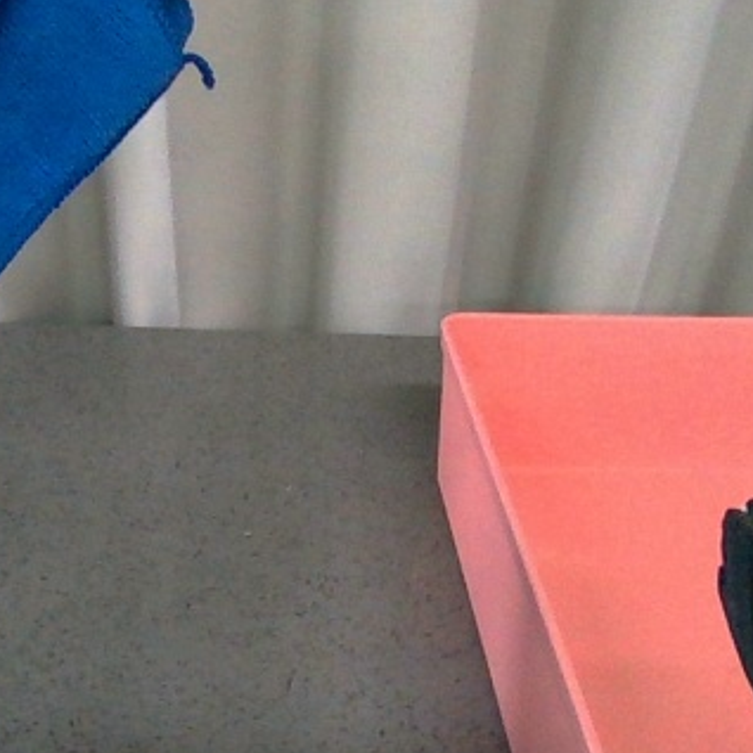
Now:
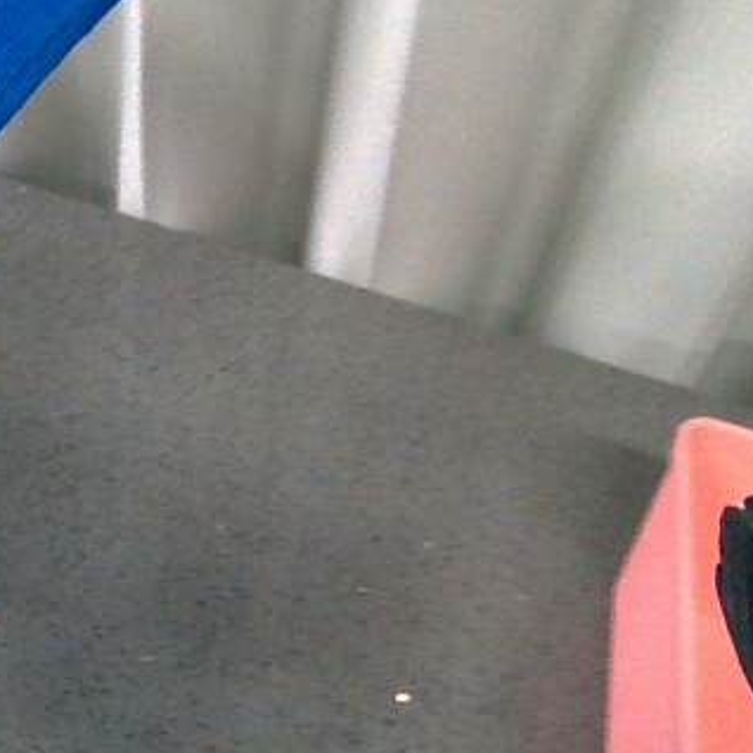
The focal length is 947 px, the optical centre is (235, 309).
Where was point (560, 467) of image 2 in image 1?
[371, 411]
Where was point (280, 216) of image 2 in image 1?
[89, 289]
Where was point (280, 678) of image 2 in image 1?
[203, 610]
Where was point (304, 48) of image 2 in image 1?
hidden
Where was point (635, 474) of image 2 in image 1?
[427, 401]
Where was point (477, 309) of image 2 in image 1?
[272, 323]
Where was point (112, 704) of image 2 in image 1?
[70, 669]
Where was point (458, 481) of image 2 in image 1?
[297, 440]
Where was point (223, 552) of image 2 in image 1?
[125, 539]
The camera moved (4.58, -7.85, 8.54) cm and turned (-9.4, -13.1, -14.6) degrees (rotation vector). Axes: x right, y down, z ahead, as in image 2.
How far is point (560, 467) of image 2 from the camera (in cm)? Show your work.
Same point in image 1: (371, 411)
Lens distortion: small
With the camera's turn undone = (371, 411) rotated by (9.4, 13.1, 14.6) degrees = (587, 319)
Parallax in y = 319 − 467 = -148 px
Pixels from centre = 319 − 309 = 10 px
Depth = (focal length × move down − pixels from centre × move ahead) ÷ parallax = (947 × (-7.85) − 10 × 8.54) ÷ (-148) = (-7433.95 − 85.4) ÷ (-148) = -7519.35 ÷ (-148) = 50.8 cm
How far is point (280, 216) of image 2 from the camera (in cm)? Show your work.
Same point in image 1: (89, 289)
Lens distortion: small
With the camera's turn undone = (89, 289) rotated by (9.4, 13.1, 14.6) degrees = (334, 124)
Parallax in y = 124 − 216 = -92 px
Pixels from centre = 124 − 309 = -185 px
Depth = (focal length × move down − pixels from centre × move ahead) ÷ parallax = (947 × (-7.85) − (-185) × 8.54) ÷ (-92) = (-7433.95 − (-1579.9)) ÷ (-92) = -5854.05 ÷ (-92) = 63.6 cm
